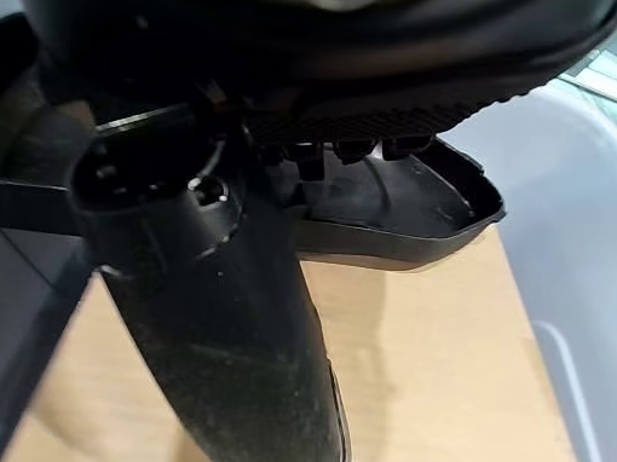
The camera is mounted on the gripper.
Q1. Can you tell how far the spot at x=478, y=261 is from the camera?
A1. 0.200 m

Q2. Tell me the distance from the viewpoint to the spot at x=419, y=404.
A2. 0.149 m

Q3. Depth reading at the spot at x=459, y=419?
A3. 0.150 m

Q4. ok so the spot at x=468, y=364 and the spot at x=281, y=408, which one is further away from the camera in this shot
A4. The spot at x=468, y=364

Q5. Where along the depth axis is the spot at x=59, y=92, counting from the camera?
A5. 0.062 m

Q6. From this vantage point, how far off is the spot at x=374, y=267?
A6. 0.178 m

